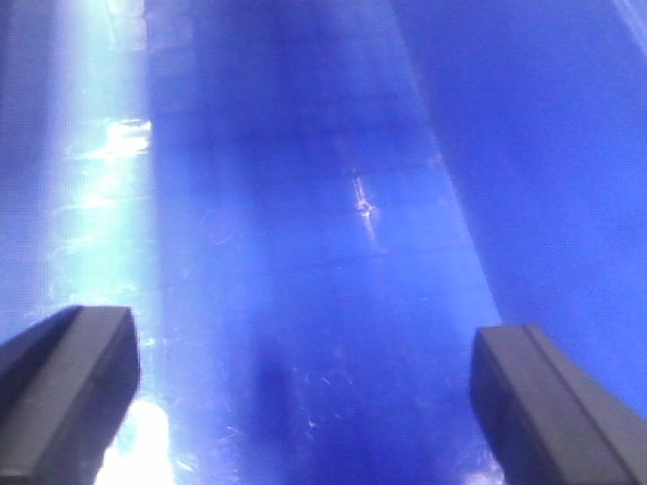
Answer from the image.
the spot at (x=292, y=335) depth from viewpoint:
0.311 m
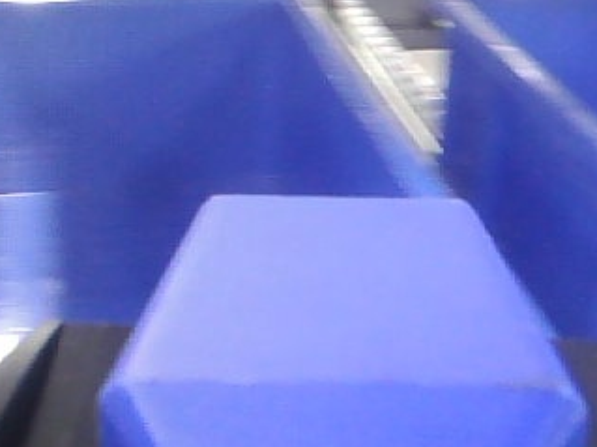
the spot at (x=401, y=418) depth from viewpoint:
0.078 m
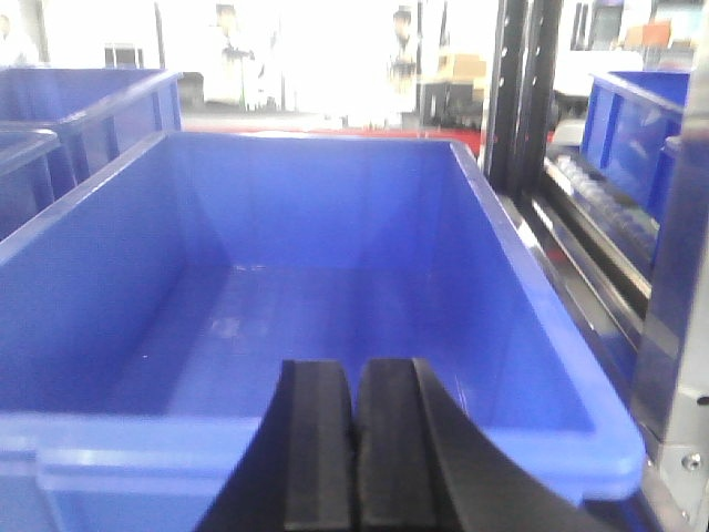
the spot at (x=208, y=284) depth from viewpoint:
0.632 m
